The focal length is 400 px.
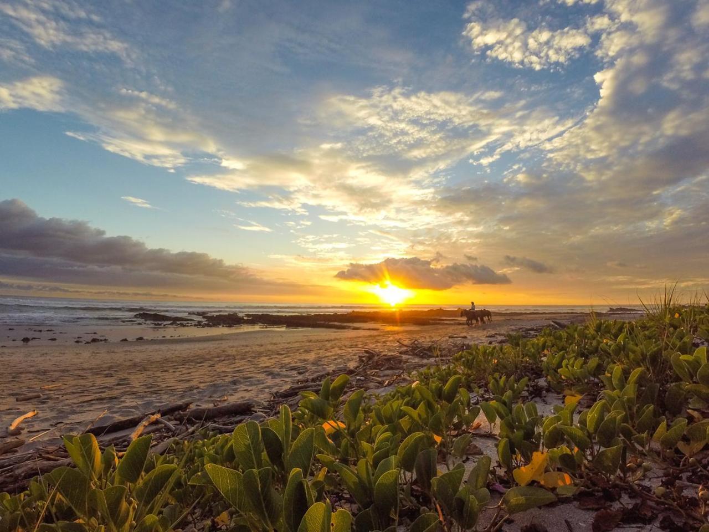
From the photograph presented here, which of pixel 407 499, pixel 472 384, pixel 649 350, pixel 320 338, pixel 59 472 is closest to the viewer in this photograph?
pixel 59 472

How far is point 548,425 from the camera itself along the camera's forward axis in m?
1.78

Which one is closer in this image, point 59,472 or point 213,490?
point 59,472

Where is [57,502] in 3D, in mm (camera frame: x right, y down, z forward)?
(-1132, 900, 1523)

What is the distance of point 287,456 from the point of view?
54.9 inches

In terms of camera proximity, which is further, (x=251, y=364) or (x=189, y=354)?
(x=189, y=354)

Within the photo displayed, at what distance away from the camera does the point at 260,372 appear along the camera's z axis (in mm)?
9031

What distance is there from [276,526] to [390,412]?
1.13 metres

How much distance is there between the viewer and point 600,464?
1600 mm

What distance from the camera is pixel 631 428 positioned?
6.11 feet

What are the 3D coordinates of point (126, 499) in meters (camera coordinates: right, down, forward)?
(-0.74, 0.75, 1.29)

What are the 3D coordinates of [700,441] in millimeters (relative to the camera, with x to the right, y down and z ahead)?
(1431, 726, 1652)

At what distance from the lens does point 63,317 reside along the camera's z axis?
3338 cm

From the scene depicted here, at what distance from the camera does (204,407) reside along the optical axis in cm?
528

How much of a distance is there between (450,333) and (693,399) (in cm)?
1537

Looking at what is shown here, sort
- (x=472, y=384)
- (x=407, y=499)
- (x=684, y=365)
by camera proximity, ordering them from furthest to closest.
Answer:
(x=472, y=384) → (x=684, y=365) → (x=407, y=499)

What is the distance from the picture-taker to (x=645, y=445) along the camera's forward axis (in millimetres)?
1770

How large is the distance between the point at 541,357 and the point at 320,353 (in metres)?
8.25

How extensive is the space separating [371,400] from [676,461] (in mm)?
3390

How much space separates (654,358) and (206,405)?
5.37 metres

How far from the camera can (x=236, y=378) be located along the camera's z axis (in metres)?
8.30

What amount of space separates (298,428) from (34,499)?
3.88 feet

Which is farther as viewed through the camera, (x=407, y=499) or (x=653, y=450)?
(x=653, y=450)
